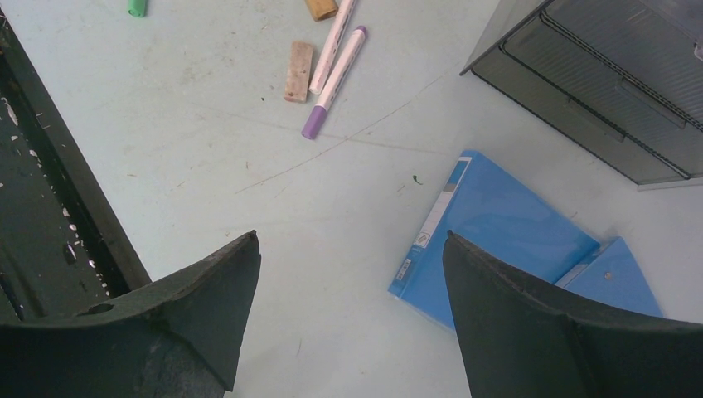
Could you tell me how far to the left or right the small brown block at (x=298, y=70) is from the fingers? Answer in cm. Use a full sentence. The TCP must translate sideways to align with the small brown block at (x=298, y=70), by 4.9cm to the left.
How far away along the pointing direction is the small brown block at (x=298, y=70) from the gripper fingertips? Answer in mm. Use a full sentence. In the gripper's forward direction, the gap from the tips to the small brown block at (x=298, y=70) measures 214mm.
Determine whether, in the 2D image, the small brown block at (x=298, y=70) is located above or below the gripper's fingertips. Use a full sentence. In the 2D image, the small brown block at (x=298, y=70) is above the gripper's fingertips.
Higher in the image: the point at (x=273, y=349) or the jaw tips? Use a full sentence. The jaw tips are higher in the image.
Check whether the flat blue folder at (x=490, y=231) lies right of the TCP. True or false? True
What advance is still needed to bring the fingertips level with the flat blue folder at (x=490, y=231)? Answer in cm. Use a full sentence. The forward distance from the fingertips along the gripper's axis to the flat blue folder at (x=490, y=231) is 11.3cm.
